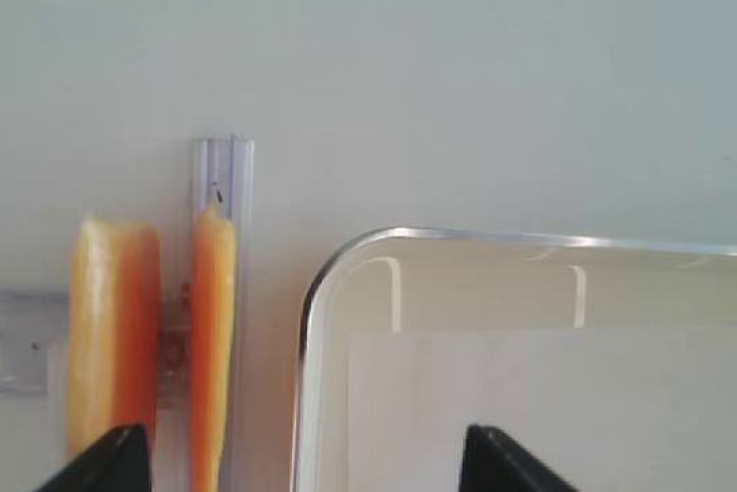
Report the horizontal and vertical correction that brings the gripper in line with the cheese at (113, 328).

left 36 millimetres, up 19 millimetres

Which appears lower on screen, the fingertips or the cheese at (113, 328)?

the fingertips

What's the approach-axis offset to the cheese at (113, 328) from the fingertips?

14 millimetres

